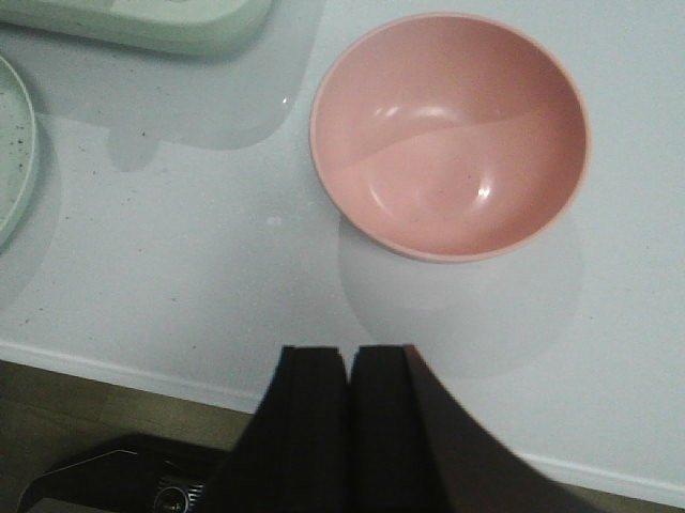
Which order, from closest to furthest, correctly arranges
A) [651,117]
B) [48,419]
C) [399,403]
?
[399,403]
[651,117]
[48,419]

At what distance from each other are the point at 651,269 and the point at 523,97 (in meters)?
0.117

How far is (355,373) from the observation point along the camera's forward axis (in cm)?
9.9

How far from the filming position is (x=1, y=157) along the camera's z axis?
313mm

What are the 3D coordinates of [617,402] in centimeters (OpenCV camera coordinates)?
(13.6, 7.9, 26.7)

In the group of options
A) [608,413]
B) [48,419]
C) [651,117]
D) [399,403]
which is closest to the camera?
[399,403]

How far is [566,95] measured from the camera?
0.852 feet

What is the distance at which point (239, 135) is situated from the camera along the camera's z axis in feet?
1.052

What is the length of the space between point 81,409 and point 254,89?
889 mm

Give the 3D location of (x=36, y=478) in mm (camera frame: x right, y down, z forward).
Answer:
(-510, 384, 868)

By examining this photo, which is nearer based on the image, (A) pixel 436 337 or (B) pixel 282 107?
(A) pixel 436 337

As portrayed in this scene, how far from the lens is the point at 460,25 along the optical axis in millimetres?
274

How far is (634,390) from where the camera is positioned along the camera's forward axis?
0.881 ft

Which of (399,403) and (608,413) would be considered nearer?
(399,403)

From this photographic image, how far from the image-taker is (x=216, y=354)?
279mm

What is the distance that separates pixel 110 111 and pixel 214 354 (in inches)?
6.57

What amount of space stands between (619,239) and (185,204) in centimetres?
24.7

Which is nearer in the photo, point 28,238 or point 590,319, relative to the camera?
point 590,319

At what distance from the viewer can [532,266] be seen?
11.40 inches

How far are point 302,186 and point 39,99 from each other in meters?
0.176

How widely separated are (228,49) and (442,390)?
0.901 feet

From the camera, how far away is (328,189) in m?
0.249

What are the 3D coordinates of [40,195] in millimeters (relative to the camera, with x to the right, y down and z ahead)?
(-180, -29, 310)
